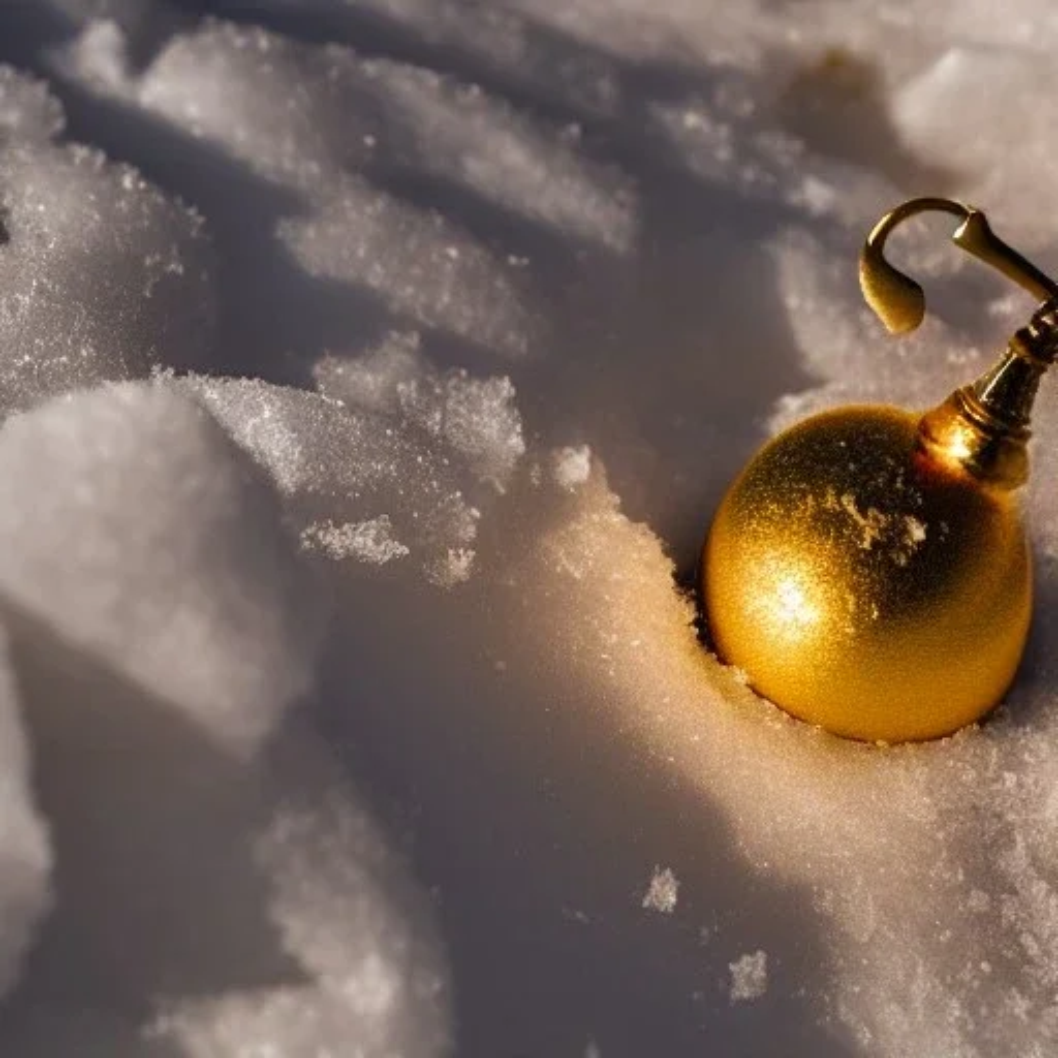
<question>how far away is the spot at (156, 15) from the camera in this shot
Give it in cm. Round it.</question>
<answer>45</answer>
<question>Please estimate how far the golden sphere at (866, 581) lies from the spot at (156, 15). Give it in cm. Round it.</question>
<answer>19</answer>
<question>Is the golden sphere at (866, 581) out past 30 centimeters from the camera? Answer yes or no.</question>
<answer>yes</answer>
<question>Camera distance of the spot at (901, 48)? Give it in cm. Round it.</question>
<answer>49</answer>
